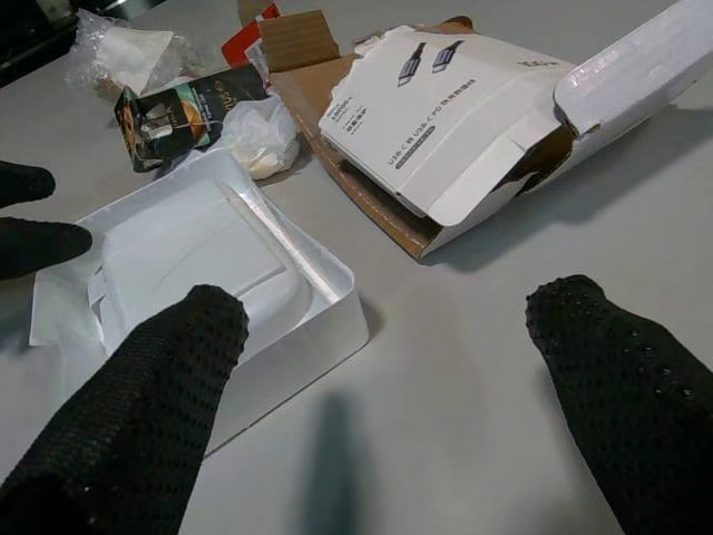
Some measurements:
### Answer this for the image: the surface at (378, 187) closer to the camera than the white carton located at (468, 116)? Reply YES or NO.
NO

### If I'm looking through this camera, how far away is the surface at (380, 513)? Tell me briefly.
About 4.8 inches from the camera.

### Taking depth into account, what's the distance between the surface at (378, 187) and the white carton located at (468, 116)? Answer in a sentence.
They're about 2.4 inches apart.

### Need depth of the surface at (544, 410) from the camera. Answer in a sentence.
The camera is 5.0 inches from the surface at (544, 410).

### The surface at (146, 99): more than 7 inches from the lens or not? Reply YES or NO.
YES

